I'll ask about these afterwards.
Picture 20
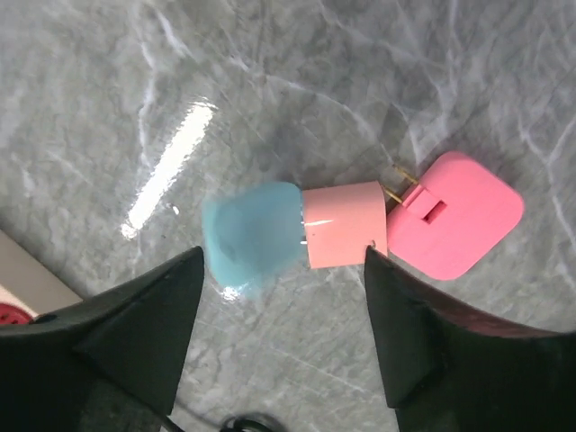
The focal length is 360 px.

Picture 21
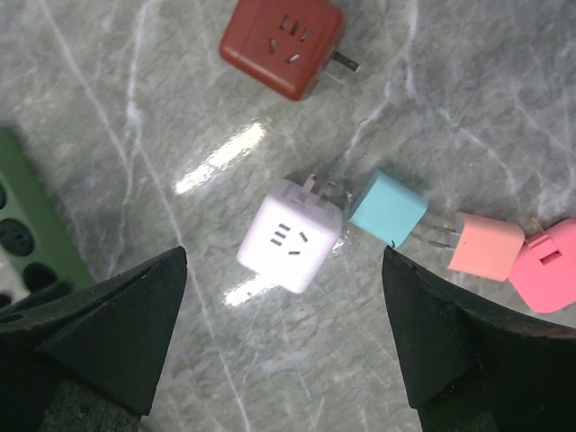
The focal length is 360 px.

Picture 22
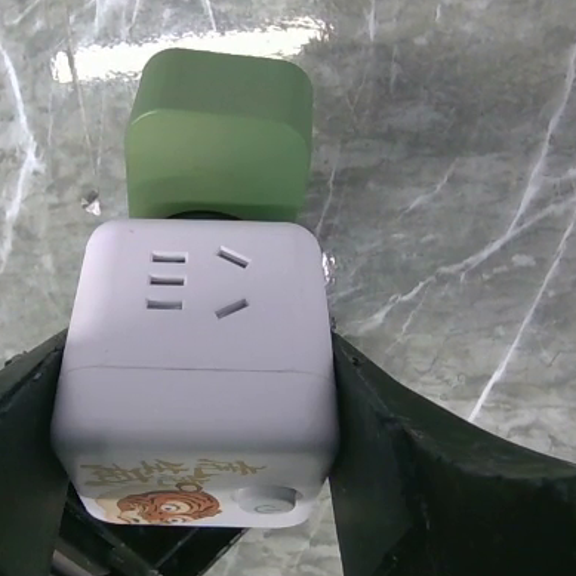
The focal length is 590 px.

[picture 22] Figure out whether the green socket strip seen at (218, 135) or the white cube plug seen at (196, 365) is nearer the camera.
The white cube plug is closest.

